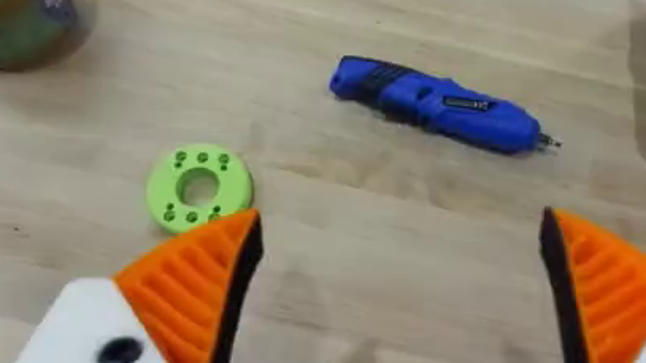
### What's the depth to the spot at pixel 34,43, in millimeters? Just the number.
581

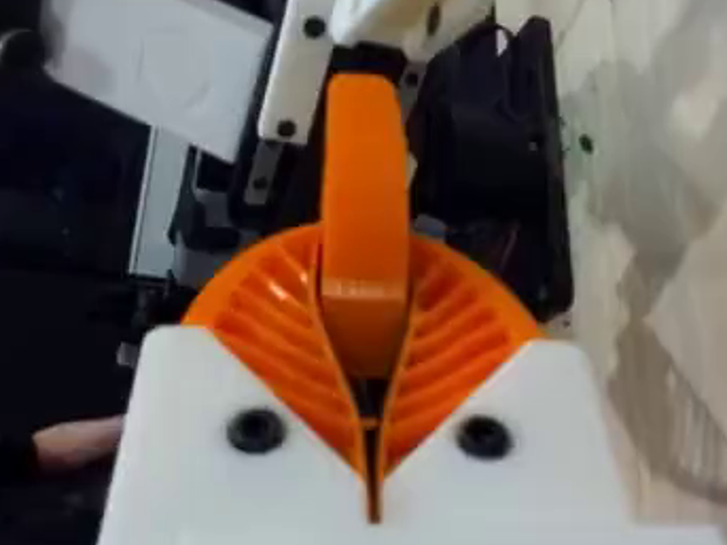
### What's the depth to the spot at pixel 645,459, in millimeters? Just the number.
354

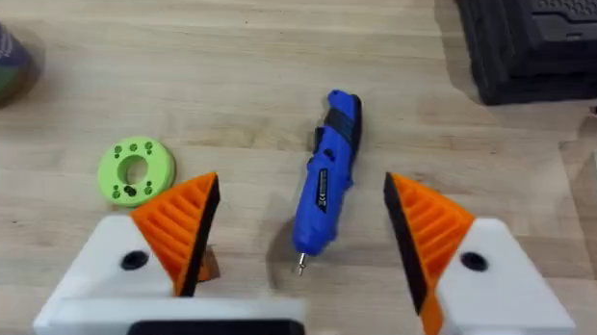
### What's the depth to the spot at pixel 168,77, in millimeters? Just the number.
488

